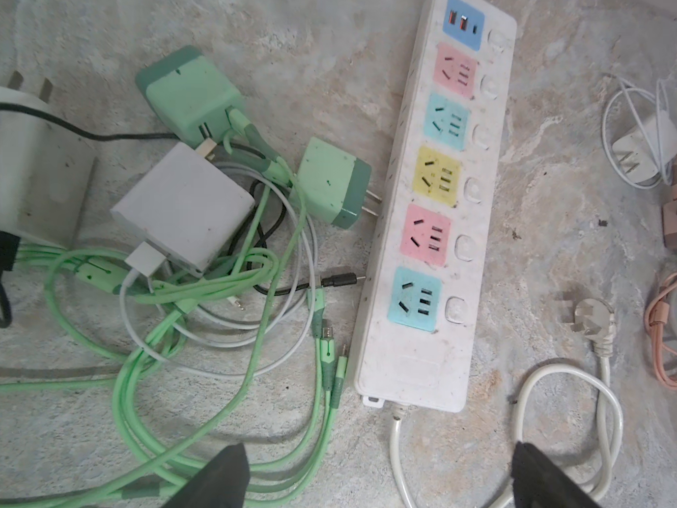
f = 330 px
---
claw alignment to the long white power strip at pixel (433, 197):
right 4.0 cm, then up 2.7 cm
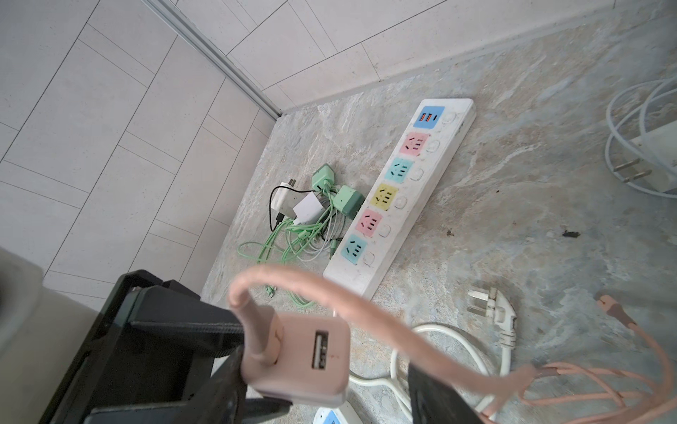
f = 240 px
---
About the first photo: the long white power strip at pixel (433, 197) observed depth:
23.0 cm
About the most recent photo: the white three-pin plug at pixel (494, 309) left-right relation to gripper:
right
